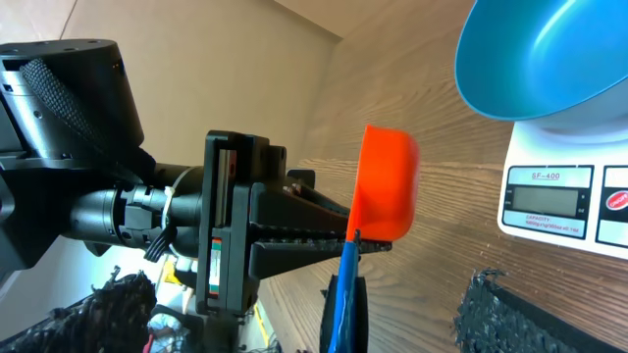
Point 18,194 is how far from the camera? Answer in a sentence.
The z-distance from the camera to point 18,194 is 6.8 inches.
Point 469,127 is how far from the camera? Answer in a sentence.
The z-distance from the camera to point 469,127 is 15.2 inches.
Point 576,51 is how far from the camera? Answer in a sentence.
The z-distance from the camera to point 576,51 is 10.0 inches.
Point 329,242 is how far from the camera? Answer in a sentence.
The z-distance from the camera to point 329,242 is 6.6 inches.
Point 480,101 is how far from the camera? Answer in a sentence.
The z-distance from the camera to point 480,101 is 10.2 inches.
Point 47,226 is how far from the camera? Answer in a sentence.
The z-distance from the camera to point 47,226 is 7.5 inches.
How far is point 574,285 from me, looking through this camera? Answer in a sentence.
Point 574,285 lies at roughly 9.5 inches from the camera.
